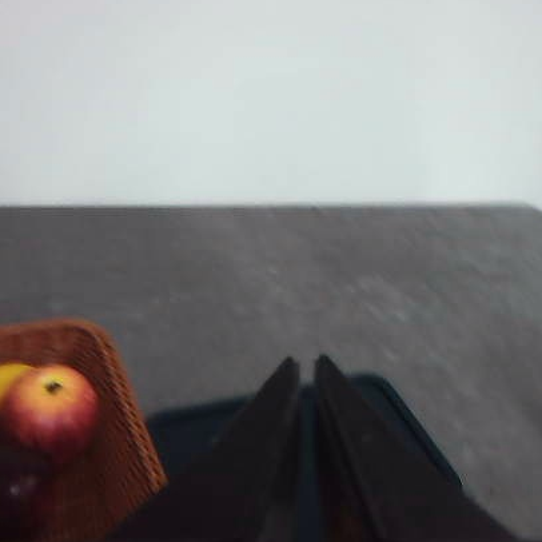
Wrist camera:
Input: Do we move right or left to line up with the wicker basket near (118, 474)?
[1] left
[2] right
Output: [1]
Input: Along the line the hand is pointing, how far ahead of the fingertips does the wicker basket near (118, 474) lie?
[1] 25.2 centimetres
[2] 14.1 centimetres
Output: [1]
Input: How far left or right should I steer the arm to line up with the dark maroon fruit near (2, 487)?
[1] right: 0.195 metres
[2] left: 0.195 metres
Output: [2]
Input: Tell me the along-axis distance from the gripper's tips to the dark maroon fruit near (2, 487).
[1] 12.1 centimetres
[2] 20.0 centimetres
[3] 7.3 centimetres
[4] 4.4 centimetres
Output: [2]
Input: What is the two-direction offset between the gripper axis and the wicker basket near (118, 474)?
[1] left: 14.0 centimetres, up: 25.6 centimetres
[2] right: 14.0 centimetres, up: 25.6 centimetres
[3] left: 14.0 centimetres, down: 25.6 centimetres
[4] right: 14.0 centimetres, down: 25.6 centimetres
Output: [3]
